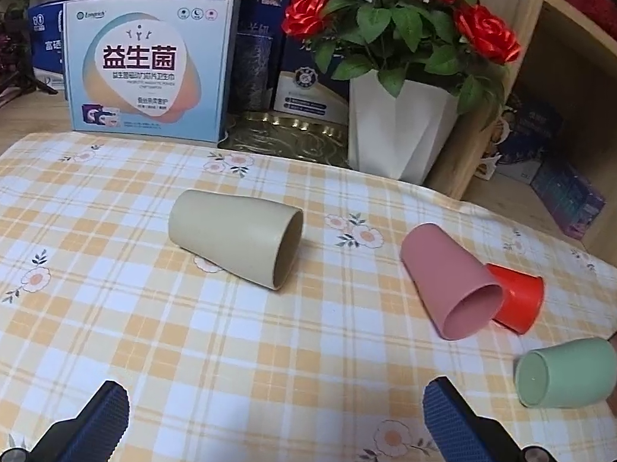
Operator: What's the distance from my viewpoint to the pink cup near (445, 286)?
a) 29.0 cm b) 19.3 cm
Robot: a
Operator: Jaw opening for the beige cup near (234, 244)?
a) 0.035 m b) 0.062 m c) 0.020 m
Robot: b
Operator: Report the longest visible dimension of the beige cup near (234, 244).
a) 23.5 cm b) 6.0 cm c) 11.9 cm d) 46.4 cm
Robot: c
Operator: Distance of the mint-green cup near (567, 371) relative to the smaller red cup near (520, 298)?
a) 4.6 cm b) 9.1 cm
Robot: b
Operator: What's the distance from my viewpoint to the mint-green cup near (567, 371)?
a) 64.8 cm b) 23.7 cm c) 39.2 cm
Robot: b
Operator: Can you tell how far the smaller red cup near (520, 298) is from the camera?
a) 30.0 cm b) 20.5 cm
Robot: a
